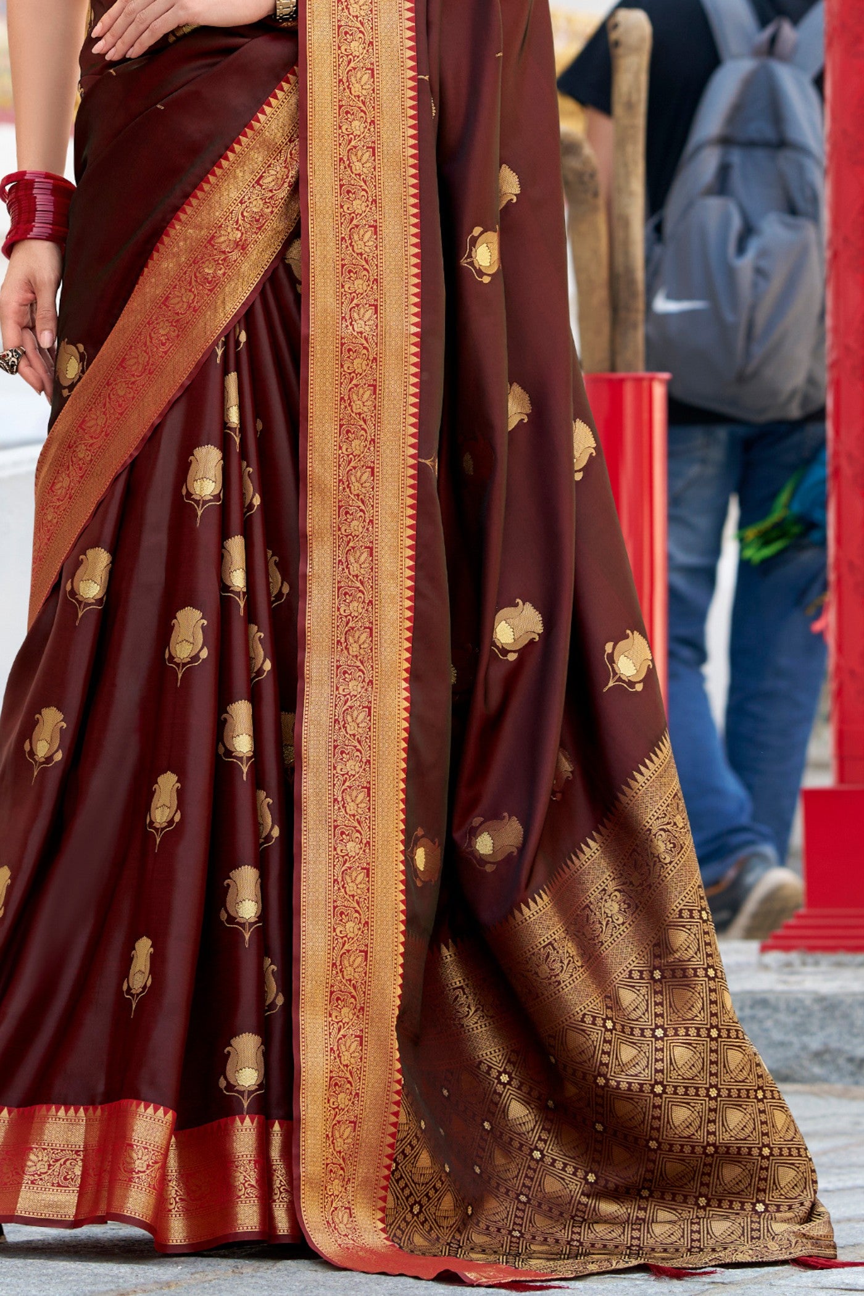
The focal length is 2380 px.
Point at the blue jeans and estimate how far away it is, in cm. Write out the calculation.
Location: (762, 640)
Edge pixels: (723, 874), (739, 426)
Size in pixels = sqrt((739 - 723)^2 + (874 - 426)^2) = 448 px
Actual size ≈ 59.2 cm
Depth = focal length * actual size / size in pixels = 2380 * 59.2 / 448 = 314.5 cm
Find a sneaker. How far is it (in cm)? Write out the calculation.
Location: (754, 896)
Edge pixels: (716, 930), (790, 869)
Size in pixels = sqrt((790 - 716)^2 + (930 - 869)^2) = 96 px
Actual size ≈ 12.5 cm
Depth = focal length * actual size / size in pixels = 2380 * 12.5 / 96 = 309.9 cm
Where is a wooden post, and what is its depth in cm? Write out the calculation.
Location: (629, 186)
Edge pixels: (629, 372), (631, 9)
Size in pixels = sqrt((631 - 629)^2 + (372 - 9)^2) = 363 px
Actual size ≈ 44.2 cm
Depth = focal length * actual size / size in pixels = 2380 * 44.2 / 363 = 289.8 cm
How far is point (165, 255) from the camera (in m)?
1.510
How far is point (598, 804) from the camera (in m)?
1.543
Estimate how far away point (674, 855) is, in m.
1.530
